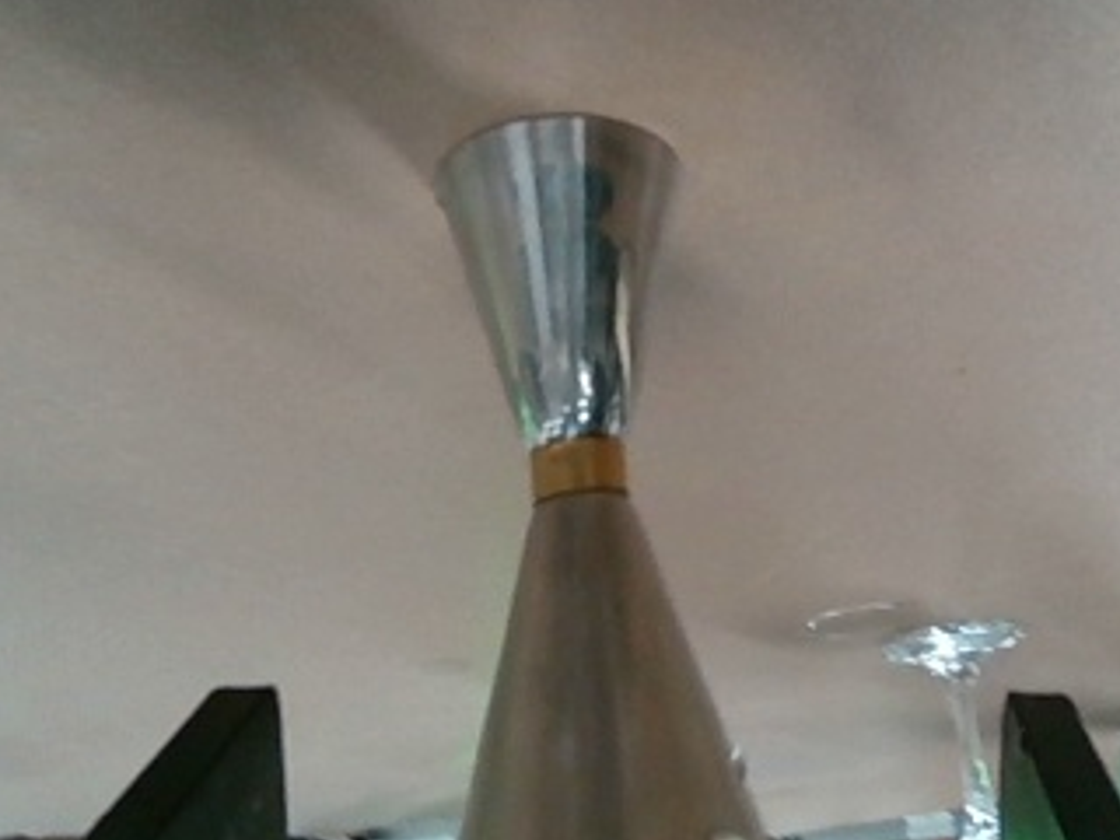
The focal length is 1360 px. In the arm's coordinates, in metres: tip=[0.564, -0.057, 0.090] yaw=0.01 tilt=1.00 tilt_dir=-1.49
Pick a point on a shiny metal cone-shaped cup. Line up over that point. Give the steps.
Shiny metal cone-shaped cup: at (610, 813)
Going straight down, the gripper lands at: (579, 115)
Gap right in the image: about -0.004 m
Gap up in the image: about -0.008 m
Image right, in the arm's axes = (cos(yaw), sin(yaw)) = (cos(0.01), sin(0.01)) = (1.000, 0.010)
Image up, in the arm's axes = (-sin(yaw), cos(yaw)) = (-0.010, 1.000)
Move = gap right * image right + gap up * image up = -0.004 * (1.000, 0.010) + (-0.008) * (-0.010, 1.000) = (-0.004, -0.008) m
Goal = tip + move = (0.564, -0.057) + (-0.004, -0.008) = (0.560, -0.065) m
Distance to move = sqrt((-0.004)^2 + (-0.008)^2) = 0.009 m
Lined up already (within 0.02 m)? 0.009 < 0.02, so yes
